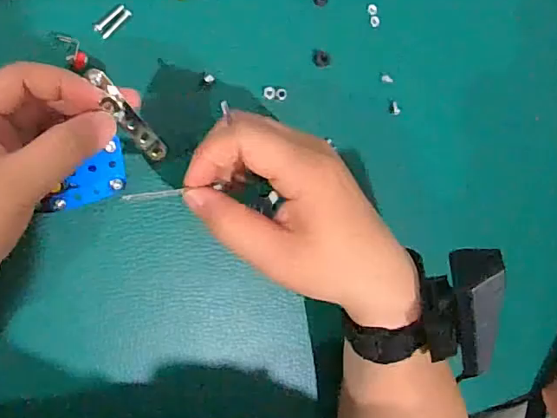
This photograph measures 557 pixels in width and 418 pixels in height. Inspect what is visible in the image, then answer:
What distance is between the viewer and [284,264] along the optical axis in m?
0.256

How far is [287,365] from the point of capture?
1.137ft

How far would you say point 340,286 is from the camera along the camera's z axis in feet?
0.870

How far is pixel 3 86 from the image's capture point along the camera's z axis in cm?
20.7

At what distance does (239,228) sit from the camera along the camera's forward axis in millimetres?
257

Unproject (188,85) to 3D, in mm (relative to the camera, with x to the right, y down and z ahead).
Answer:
(-51, -72, 302)

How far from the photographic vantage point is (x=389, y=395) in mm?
302

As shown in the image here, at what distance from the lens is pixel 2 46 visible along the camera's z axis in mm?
252

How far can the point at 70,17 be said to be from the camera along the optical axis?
27.0cm

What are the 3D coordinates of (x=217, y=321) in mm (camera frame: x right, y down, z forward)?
(-35, 69, 324)

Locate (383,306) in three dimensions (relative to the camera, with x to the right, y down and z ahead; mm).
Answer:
(57, 51, 275)

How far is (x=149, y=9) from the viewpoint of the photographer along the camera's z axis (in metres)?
0.289
